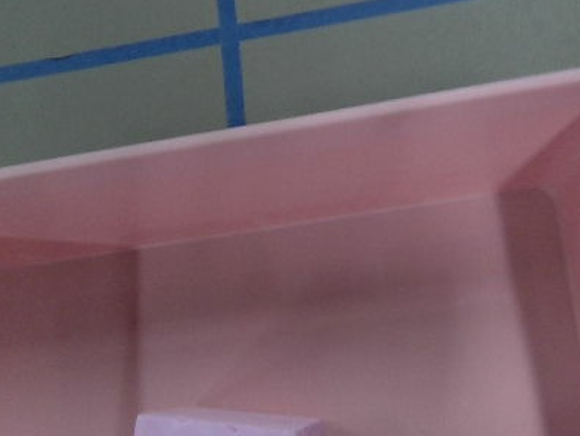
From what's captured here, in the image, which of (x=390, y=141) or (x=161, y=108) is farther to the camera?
(x=161, y=108)

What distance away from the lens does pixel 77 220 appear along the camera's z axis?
0.31m

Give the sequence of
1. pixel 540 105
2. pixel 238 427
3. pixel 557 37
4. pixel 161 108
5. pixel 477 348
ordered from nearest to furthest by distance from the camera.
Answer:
1. pixel 540 105
2. pixel 238 427
3. pixel 477 348
4. pixel 557 37
5. pixel 161 108

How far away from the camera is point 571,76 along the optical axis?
0.741 ft

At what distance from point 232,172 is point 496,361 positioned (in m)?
0.15

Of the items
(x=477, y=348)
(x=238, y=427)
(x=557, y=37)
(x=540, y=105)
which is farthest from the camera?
(x=557, y=37)

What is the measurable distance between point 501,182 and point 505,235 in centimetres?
2.6

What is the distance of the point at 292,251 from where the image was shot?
336mm

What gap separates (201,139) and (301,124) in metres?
0.04

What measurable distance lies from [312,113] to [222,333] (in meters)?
0.12

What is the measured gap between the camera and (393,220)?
330 mm

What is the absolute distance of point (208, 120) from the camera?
1.195 feet

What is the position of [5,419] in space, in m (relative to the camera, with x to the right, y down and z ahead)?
(-0.140, 0.100, 0.346)

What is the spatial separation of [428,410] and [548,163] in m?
0.12

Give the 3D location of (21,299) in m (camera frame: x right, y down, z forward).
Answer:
(-0.137, 0.042, 0.359)

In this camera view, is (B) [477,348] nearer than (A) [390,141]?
No

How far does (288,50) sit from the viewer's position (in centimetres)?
36.4

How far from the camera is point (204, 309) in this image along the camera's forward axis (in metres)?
0.34

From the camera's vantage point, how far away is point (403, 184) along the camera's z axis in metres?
0.30

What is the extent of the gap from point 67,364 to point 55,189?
0.359 feet

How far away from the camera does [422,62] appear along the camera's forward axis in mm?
348

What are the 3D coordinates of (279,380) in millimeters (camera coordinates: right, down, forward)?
(-5, 77, 323)

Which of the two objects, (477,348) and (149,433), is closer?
(149,433)
